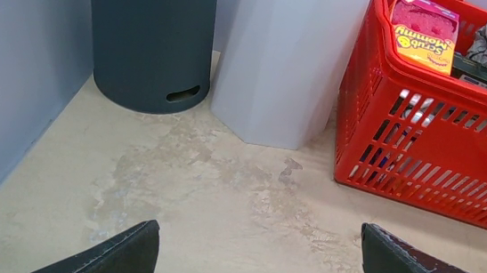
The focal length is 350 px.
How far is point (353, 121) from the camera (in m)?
0.502
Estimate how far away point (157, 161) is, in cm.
49.1
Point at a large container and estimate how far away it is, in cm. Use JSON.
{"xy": [303, 5], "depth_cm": 41.2}
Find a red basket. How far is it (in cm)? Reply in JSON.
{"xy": [474, 162], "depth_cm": 46.4}
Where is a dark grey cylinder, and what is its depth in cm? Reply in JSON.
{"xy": [154, 4], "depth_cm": 42.5}
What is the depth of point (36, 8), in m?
0.434
